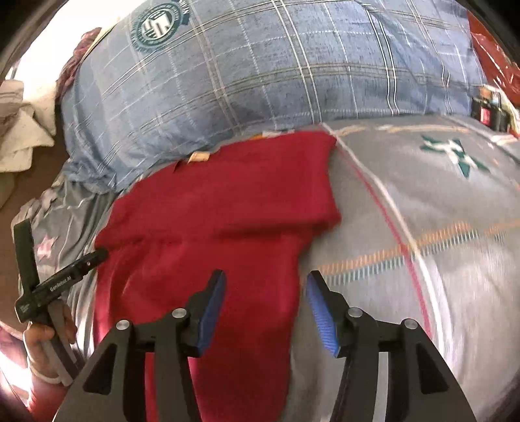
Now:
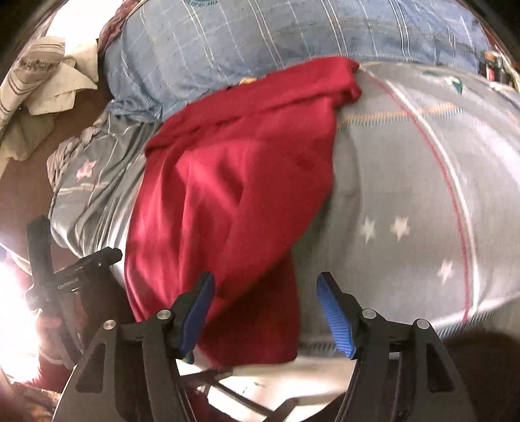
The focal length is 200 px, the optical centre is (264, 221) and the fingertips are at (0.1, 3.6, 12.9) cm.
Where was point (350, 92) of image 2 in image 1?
[326, 223]
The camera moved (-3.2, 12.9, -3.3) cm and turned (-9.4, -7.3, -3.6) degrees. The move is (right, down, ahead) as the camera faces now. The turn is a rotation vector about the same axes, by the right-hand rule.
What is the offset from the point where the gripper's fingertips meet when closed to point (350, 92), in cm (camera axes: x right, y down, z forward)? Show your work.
In image 1: (326, 223)
Lens distortion: too large to triangulate
Estimated depth ≈ 18.0 cm
Right of the camera ≈ 10.0 cm
Down from the camera ≈ -15.0 cm
From the fingertips = (right, down, depth) - fingertips = (10.0, -15.0, 18.0) - (0.1, 3.6, 12.9) = (9.9, -18.6, 5.1) cm
Would closing now pinch that exact spot? no
